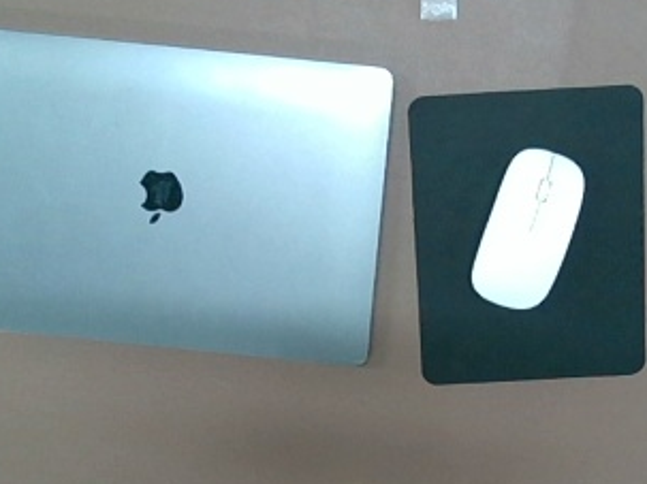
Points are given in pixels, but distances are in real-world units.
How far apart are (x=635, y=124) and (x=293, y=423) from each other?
32.6 cm

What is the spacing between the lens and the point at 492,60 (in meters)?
0.57

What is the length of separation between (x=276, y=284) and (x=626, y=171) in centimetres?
25.9

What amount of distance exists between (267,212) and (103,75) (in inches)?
5.74

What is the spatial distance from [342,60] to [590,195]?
7.74 inches

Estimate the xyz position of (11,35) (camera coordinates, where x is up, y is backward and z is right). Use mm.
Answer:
(141, -593, -212)

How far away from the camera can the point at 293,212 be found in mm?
585

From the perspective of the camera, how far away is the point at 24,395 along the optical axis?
2.075ft

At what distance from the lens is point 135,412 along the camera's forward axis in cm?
62.5

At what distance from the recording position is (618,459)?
592mm

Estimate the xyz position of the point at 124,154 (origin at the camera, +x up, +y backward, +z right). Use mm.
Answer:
(60, -593, -137)

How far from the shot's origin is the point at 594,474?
595mm

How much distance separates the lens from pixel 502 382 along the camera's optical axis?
594 millimetres

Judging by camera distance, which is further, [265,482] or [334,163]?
[265,482]

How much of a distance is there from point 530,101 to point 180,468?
1.221ft

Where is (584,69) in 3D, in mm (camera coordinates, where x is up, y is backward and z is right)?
(119, -563, 180)

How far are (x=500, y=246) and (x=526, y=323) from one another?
0.06 m

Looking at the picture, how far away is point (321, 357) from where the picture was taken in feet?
1.97

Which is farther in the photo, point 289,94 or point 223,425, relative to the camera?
point 223,425

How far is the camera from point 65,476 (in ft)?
2.09
